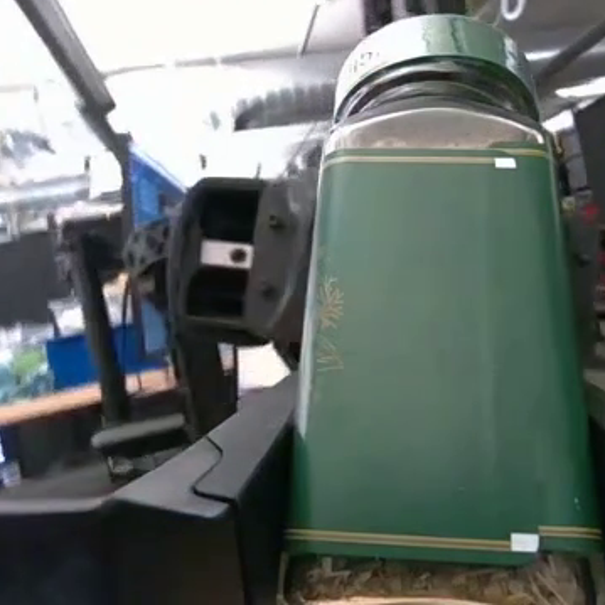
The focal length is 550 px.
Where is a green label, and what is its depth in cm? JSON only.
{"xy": [440, 351], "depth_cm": 8.4}
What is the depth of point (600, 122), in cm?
232.4
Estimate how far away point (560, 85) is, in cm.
363.0
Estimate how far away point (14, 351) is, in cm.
212.1
